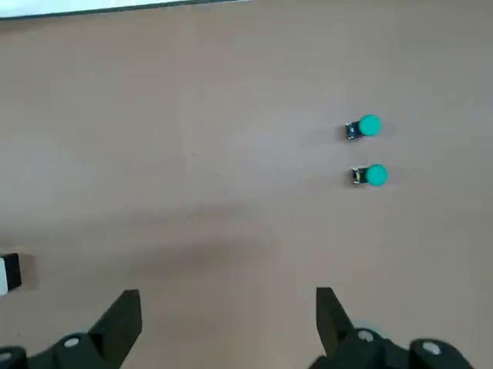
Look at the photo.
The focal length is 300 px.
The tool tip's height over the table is 44.5 cm.
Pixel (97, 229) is 0.0 cm above the table.
